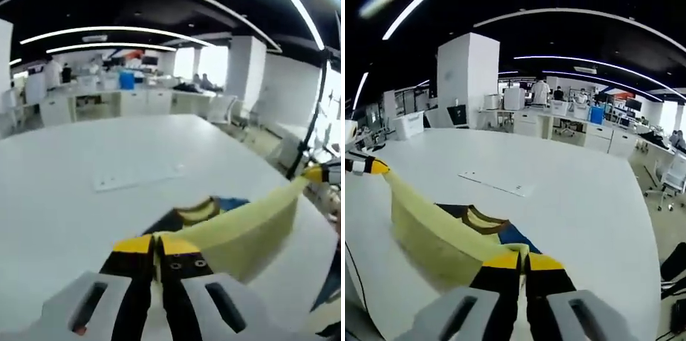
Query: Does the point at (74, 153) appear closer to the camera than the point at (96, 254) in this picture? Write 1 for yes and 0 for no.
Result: 0
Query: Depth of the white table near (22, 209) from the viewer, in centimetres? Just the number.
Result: 26.2
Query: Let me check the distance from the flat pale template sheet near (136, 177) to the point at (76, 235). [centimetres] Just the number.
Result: 24.1
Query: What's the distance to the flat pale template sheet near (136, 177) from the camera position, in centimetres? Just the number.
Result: 45.1
